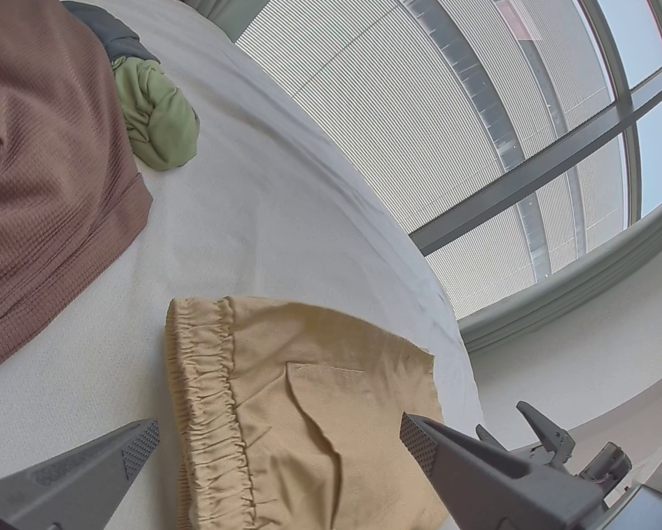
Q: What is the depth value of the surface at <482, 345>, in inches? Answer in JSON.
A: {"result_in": 69.9}
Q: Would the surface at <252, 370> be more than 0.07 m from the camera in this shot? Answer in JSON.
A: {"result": true}
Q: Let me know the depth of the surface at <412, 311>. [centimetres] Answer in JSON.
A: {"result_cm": 60.7}
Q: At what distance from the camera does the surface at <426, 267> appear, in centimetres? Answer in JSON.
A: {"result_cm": 131.3}
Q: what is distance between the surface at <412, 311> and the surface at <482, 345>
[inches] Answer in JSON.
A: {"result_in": 61.8}
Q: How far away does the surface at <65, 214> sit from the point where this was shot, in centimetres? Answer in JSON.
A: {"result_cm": 9.2}
